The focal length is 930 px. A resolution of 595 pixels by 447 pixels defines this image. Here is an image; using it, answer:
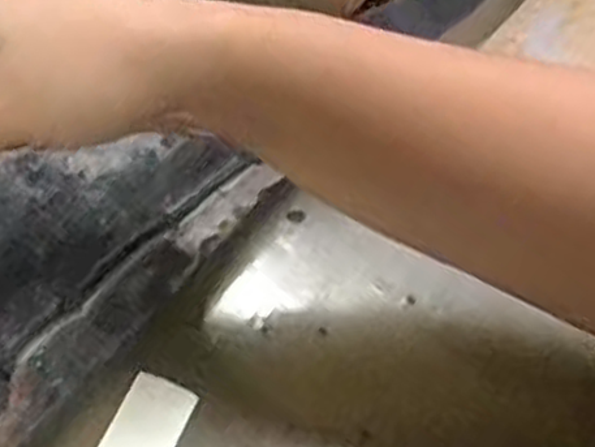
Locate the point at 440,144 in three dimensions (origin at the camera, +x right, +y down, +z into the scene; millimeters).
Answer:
(43, -24, 286)

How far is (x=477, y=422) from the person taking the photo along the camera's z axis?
0.373m

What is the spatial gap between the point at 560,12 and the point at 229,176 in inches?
9.29

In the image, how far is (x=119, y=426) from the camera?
343 millimetres

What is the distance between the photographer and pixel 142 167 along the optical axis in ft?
1.230

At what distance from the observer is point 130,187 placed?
1.217 ft

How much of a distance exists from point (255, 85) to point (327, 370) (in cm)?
13.8

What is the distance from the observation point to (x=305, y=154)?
0.300 metres

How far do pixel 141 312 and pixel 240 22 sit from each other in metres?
0.122

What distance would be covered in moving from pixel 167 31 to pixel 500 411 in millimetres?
202

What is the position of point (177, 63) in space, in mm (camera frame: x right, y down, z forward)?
(-36, -48, 274)

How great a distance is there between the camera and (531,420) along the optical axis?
0.374m

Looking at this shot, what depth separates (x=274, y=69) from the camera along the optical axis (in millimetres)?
282

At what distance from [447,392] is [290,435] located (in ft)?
0.217

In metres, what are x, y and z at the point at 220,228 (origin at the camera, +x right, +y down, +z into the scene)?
(-0.031, 0.002, 0.373)

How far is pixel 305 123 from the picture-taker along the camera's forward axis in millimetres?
289

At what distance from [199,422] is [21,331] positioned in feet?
0.248

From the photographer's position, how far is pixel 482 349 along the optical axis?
15.28 inches
